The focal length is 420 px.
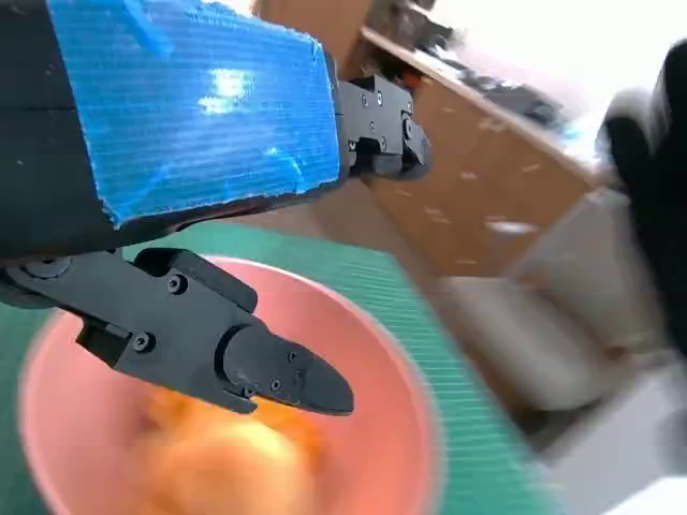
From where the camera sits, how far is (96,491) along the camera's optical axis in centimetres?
15.9

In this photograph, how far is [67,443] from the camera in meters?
0.164

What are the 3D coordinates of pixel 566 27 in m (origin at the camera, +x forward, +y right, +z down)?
(1.898, 1.021, -1.062)

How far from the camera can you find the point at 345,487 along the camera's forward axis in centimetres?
23.8

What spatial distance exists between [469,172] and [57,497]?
2074mm

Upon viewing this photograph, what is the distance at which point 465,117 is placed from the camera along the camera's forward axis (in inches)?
81.61

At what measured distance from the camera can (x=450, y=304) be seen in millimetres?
1303

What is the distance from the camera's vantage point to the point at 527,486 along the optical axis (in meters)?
0.349

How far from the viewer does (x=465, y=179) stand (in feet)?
6.655

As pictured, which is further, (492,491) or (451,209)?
(451,209)

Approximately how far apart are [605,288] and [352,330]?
1.371 metres

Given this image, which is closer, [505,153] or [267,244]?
[267,244]

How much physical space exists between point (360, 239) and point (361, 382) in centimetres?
183.3

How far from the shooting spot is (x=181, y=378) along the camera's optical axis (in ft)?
0.277

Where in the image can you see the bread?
(220, 461)

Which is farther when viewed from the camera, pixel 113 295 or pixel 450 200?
pixel 450 200

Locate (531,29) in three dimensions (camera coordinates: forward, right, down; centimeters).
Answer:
(204.0, 92.9, -113.0)

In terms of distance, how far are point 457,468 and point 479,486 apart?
2.0 centimetres
